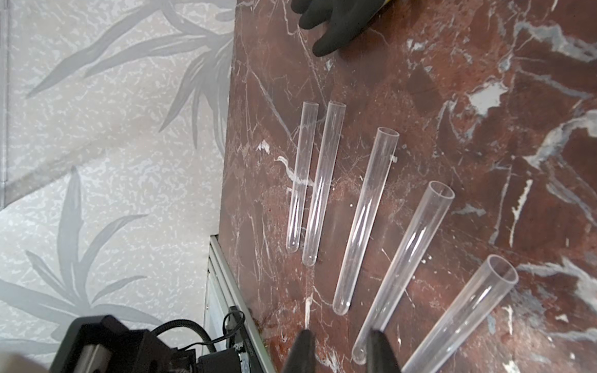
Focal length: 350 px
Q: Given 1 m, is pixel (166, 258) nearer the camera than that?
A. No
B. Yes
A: B.
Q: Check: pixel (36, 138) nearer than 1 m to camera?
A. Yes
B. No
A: A.
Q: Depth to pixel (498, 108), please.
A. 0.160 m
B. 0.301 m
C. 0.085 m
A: A.
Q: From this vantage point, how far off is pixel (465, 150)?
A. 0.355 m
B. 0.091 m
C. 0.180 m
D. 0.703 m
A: C.
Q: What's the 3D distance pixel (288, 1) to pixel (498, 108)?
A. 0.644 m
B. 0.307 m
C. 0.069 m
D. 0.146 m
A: B.
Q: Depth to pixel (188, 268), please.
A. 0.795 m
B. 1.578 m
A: A.
